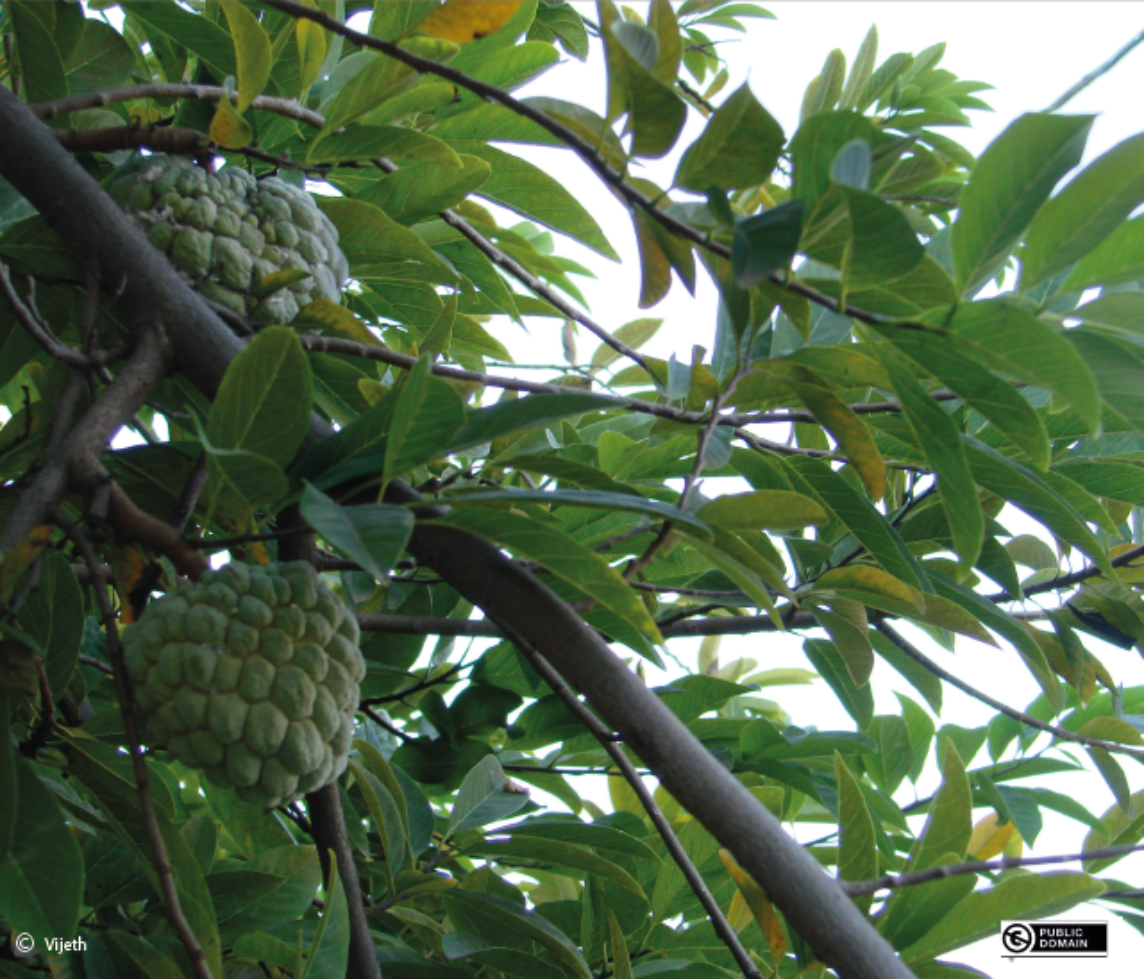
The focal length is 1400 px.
Prompt: For a 2 inches opening, is the custard apple fruit @ <251, 679> narrow enough?
Response: No.

